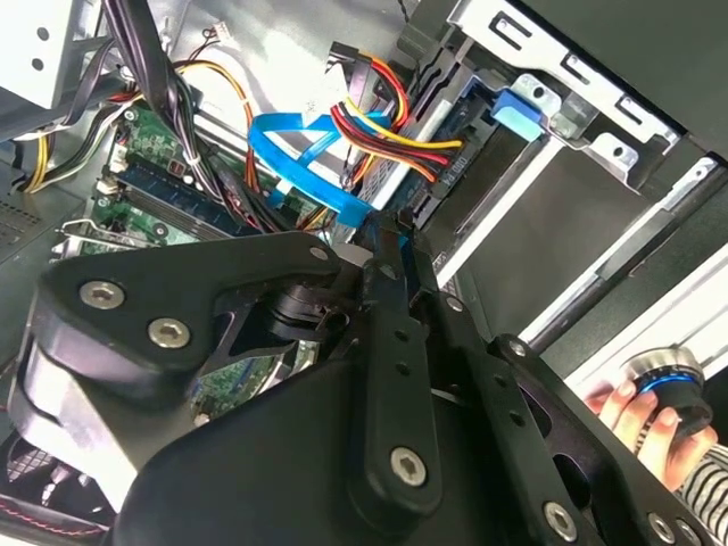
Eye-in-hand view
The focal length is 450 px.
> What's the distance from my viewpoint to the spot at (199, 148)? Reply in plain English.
Estimated at 24.3cm.
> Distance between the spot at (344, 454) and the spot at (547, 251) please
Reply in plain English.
About 19.2cm.
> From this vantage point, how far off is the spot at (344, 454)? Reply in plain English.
Approximately 6.8cm.
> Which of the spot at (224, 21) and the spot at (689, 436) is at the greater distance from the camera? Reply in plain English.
I'd go with the spot at (689, 436).
